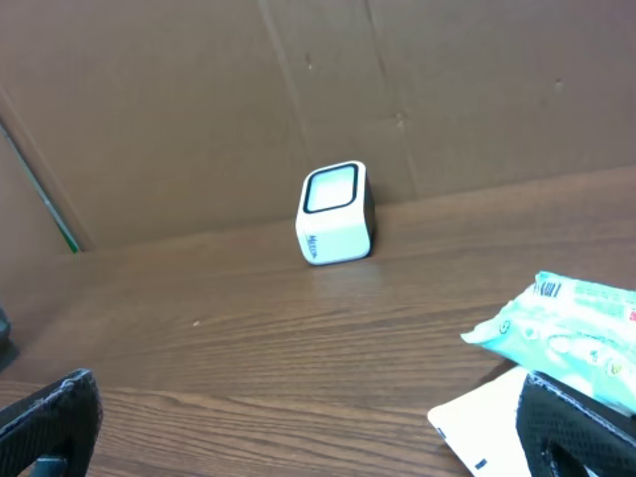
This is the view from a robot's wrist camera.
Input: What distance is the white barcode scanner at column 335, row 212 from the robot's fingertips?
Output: 44 centimetres.
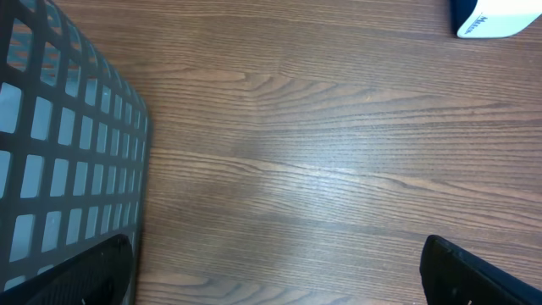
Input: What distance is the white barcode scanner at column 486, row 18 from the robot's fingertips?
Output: 43 centimetres.
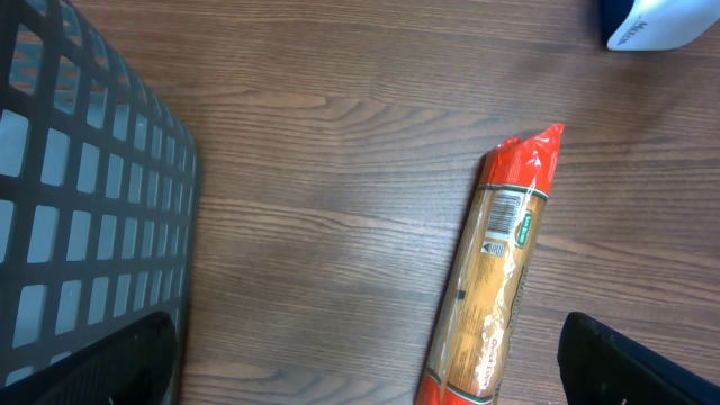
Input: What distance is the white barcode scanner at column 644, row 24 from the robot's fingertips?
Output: 43 centimetres.
